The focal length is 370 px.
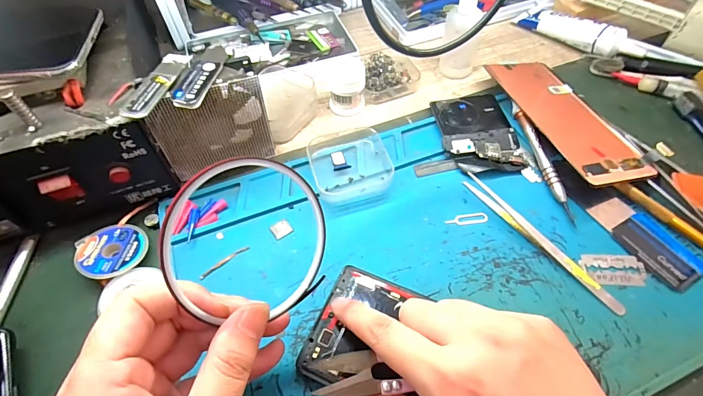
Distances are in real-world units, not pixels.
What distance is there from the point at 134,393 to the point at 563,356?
18.6 centimetres

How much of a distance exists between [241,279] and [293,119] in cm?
15.7

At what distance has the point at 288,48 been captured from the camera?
402mm

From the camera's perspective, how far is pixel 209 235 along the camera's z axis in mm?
278

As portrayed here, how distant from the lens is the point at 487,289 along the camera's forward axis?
252 millimetres

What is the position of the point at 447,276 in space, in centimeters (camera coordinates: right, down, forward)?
(6.7, 5.5, 25.8)

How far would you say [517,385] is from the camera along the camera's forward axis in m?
0.156

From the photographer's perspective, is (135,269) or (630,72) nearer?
(135,269)

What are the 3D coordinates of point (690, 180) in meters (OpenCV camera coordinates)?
(0.270, -0.014, 0.294)

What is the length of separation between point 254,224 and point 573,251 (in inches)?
9.31

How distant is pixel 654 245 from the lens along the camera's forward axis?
26.5 cm

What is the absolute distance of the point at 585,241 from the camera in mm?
271

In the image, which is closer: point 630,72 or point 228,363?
point 228,363

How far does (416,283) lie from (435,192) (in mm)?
80

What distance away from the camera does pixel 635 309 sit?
0.790 ft

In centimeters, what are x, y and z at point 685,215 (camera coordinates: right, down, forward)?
(24.5, 1.3, 27.1)

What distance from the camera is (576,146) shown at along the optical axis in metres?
0.300

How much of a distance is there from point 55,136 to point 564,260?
13.25 inches

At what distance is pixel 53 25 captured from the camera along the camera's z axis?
0.290m

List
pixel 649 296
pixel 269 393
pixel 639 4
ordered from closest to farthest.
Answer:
pixel 269 393
pixel 649 296
pixel 639 4

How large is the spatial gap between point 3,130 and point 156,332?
0.170m

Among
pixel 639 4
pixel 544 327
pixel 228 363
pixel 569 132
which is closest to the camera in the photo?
pixel 228 363

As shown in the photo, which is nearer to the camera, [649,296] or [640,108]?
[649,296]
